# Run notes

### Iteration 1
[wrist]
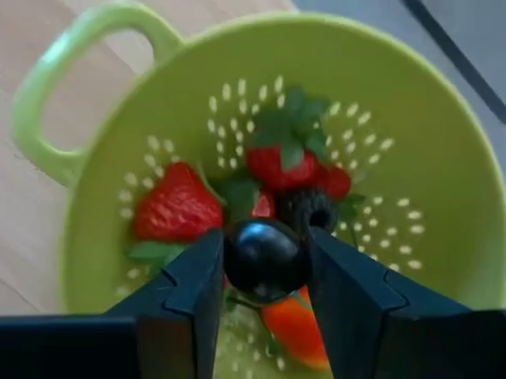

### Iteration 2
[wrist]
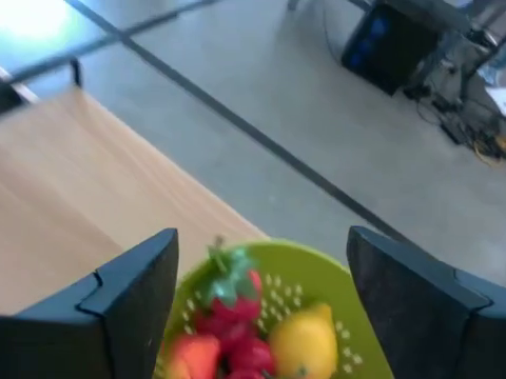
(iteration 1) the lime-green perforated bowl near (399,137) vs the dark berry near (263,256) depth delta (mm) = 50
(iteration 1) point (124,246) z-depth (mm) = 121
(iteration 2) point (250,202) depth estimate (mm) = 1598
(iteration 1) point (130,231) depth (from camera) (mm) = 123
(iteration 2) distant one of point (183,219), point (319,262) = point (183,219)
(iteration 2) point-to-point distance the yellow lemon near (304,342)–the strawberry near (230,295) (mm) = 61
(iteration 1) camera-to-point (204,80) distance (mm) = 115
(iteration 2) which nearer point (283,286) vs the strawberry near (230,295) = strawberry near (230,295)
